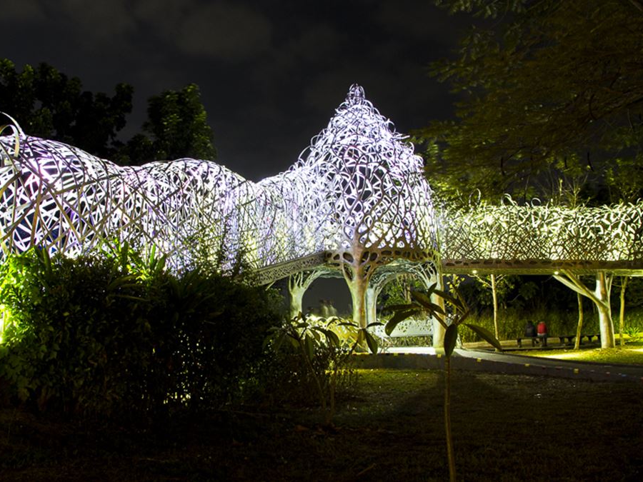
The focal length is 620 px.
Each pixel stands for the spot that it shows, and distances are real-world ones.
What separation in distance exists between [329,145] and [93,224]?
32.0 feet

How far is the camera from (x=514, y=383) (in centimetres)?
1024

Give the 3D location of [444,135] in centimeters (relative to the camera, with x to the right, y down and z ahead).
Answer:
(159, -137, 810)

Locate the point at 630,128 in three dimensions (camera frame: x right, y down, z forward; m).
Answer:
(4.00, -1.47, 8.24)

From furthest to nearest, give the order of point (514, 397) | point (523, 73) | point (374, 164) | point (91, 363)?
point (374, 164) > point (514, 397) > point (523, 73) > point (91, 363)

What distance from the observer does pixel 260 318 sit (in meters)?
6.52

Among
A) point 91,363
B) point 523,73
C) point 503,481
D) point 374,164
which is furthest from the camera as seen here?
point 374,164

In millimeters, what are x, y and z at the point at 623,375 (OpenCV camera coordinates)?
(4894, 2184, 10317)

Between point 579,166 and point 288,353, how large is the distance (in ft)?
20.6

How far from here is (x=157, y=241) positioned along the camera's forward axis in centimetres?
840

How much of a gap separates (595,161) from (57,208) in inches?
362

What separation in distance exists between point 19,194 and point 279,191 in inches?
267

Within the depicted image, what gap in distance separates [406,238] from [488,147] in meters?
8.78

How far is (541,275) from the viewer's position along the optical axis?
2804cm

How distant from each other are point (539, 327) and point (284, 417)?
54.9ft

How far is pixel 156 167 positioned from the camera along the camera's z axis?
31.0 ft

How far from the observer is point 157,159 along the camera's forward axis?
1950cm

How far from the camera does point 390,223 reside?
1593cm

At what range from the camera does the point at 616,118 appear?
810 cm

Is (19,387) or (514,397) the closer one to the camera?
(19,387)

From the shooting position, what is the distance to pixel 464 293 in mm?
26938

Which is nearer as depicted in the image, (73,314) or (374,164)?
(73,314)

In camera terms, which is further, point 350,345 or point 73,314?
point 350,345
